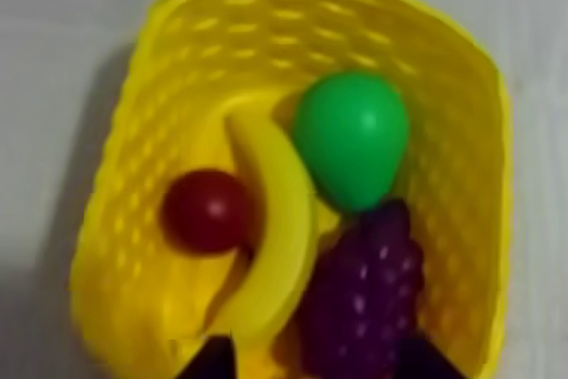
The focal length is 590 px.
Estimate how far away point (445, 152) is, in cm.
32.2
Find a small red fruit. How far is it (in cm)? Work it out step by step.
Location: (207, 210)
Edge pixels: (162, 211), (252, 211)
Size in the image = 252 - 162 = 90 px
Actual size ≈ 5.0 cm
Depth = focal length × actual size / size in the image = 590 × 5.0 / 90 = 32.8 cm
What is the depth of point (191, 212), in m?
0.31
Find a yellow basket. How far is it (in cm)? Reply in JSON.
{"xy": [463, 130], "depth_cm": 31.3}
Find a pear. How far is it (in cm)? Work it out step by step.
Location: (352, 137)
Edge pixels: (324, 78), (387, 193)
Size in the image = √((387 - 324)² + (193 - 78)²) = 131 px
Actual size ≈ 7.7 cm
Depth = focal length × actual size / size in the image = 590 × 7.7 / 131 = 34.7 cm
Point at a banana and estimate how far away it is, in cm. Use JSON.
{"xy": [276, 229], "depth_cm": 31.6}
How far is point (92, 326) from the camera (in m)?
0.23
